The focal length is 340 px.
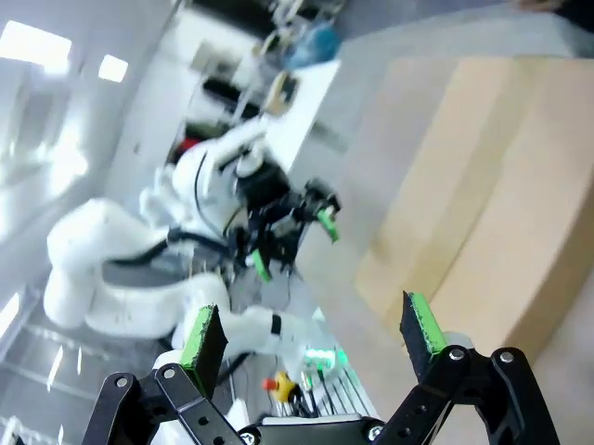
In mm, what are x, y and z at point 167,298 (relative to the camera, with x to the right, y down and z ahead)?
(-286, 151, 702)

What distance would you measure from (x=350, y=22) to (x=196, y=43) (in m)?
2.698

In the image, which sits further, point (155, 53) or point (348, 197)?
point (155, 53)

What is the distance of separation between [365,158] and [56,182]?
3515 millimetres

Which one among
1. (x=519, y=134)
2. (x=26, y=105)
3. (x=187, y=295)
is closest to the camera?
(x=519, y=134)

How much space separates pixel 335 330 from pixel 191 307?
12.39 inches

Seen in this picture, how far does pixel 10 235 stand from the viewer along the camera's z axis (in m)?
2.133

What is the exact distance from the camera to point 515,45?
4.067ft

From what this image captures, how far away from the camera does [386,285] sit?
1.275ft

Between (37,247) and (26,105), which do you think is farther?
(37,247)

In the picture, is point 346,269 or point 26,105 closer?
point 346,269

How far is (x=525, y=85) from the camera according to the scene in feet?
0.902

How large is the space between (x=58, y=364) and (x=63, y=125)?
2320 mm

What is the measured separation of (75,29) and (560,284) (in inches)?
129.04

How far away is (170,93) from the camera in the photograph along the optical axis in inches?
201.14

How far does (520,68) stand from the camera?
11.15 inches

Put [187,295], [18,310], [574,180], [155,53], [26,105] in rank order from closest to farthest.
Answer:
1. [574,180]
2. [187,295]
3. [26,105]
4. [18,310]
5. [155,53]

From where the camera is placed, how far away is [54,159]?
271.5 cm

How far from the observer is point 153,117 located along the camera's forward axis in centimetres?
515.6

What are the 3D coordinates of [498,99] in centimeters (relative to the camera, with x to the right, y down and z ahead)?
(22.2, -14.3, 30.8)

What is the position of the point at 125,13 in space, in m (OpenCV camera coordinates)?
(-1.942, -2.453, 2.932)

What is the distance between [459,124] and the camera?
1.181 feet

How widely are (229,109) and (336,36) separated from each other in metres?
2.424
